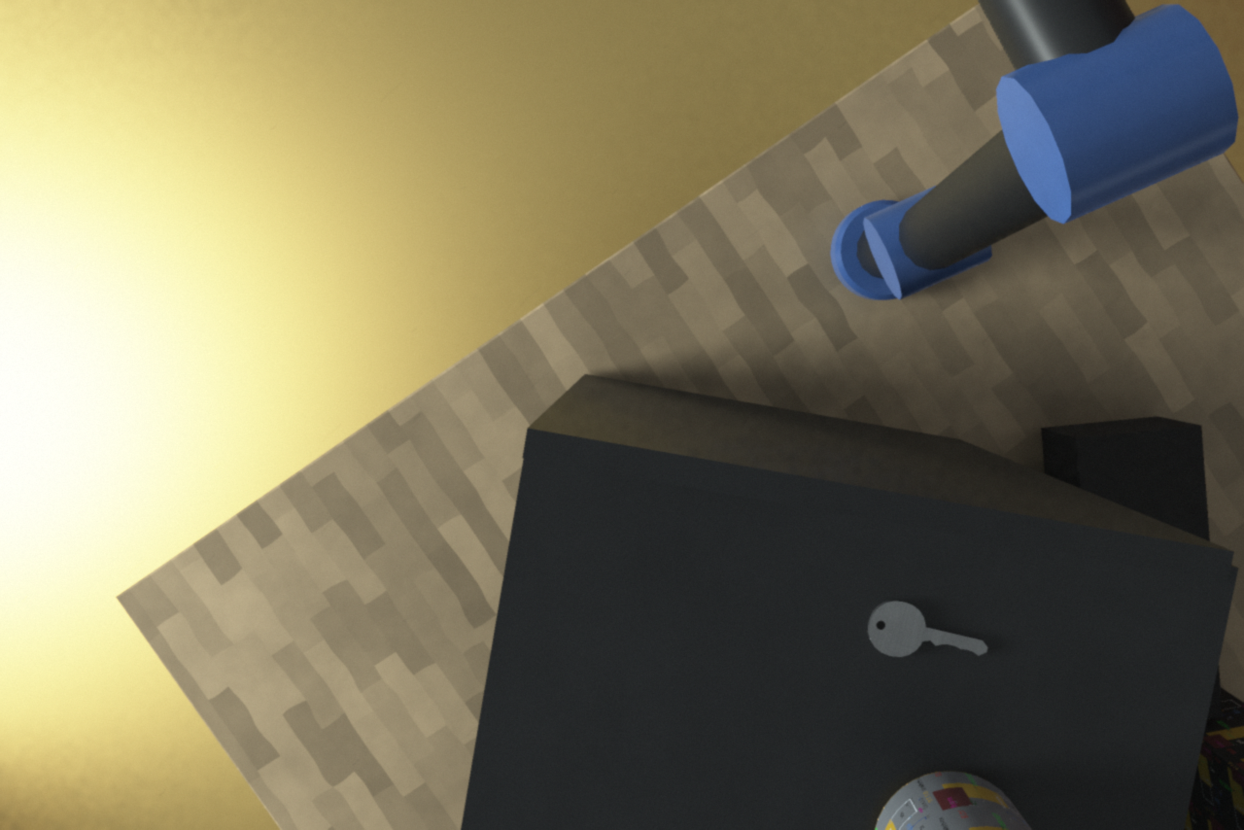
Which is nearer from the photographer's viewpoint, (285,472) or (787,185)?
(787,185)

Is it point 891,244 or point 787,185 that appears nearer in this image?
point 891,244

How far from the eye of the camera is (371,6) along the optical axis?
6.365 feet

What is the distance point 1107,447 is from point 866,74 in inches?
40.06

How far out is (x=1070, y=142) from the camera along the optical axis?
496 mm

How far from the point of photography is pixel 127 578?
6.580 feet

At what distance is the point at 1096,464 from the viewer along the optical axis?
1045mm

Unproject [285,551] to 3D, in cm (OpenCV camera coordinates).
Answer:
(-27.7, 11.2, 115.6)

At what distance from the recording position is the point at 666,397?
1003mm

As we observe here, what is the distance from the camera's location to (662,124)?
194.4 cm

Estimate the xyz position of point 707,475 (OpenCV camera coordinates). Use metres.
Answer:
(0.037, 0.026, 0.606)

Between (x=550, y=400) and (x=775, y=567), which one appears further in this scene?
(x=550, y=400)

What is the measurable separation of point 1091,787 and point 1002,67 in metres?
0.675

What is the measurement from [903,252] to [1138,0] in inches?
48.53

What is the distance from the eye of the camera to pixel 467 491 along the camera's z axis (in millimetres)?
1149

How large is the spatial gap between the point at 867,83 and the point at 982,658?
0.631 metres

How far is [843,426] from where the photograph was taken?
1.035 meters

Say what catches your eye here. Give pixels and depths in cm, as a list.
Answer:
- key (912, 631): 60.6 cm
